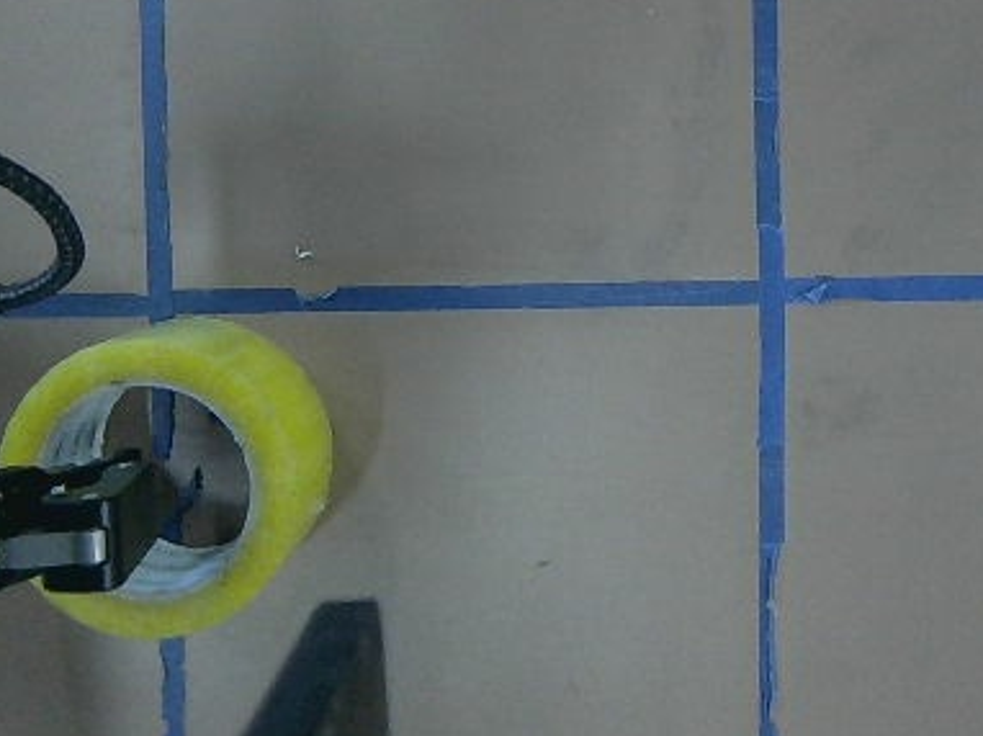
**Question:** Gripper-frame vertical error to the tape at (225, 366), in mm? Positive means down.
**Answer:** 32

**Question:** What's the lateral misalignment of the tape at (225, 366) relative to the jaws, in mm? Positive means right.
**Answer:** -167

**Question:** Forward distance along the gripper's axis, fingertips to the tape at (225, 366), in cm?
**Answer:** 26.3

